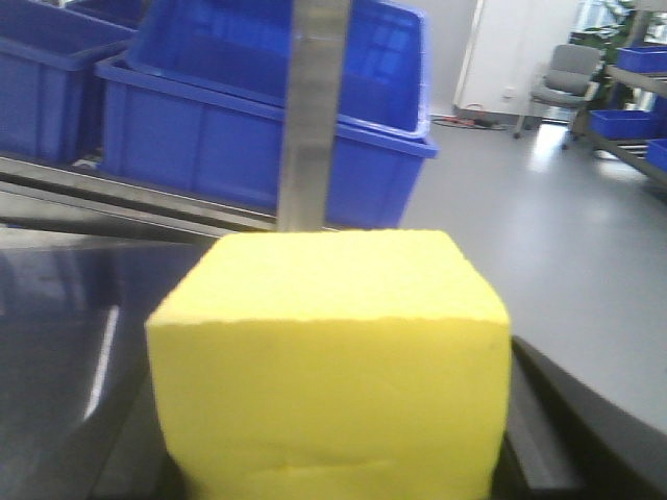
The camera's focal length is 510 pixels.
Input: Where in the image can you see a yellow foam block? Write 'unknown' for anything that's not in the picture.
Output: (335,355)
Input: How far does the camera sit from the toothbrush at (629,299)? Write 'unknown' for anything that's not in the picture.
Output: unknown
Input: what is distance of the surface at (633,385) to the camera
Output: The surface at (633,385) sits about 68.5 in away.
